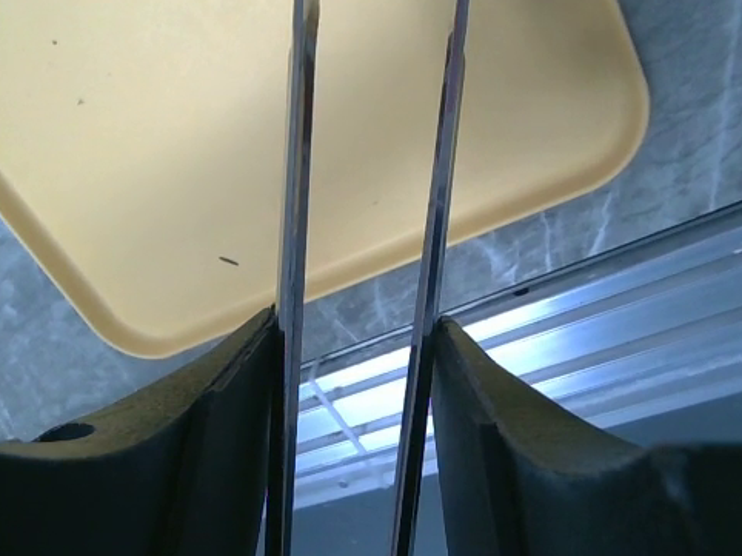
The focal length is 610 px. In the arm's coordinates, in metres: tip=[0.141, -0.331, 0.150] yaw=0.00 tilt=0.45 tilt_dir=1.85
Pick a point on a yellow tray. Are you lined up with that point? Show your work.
Yellow tray: at (91, 30)
Going straight down, the gripper lands at: (410, 160)
Error right in the image ~ -0.145 m
Error up in the image ~ 0.053 m
Image right, in the arm's axes = (cos(yaw), sin(yaw)) = (cos(0.00), sin(0.00)) = (1.000, 0.000)
Image up, in the arm's axes = (-sin(yaw), cos(yaw)) = (0.000, 1.000)
Move = error right * image right + error up * image up = -0.145 * (1.000, 0.000) + 0.053 * (0.000, 1.000) = (-0.145, 0.053) m
Goal = tip + move = (0.141, -0.331) + (-0.145, 0.053) = (-0.004, -0.278) m
Length of the move = sqrt((-0.145)**2 + 0.053**2) = 0.154 m
Lined up (within 0.02 m)? 0.154 >= 0.02, so no
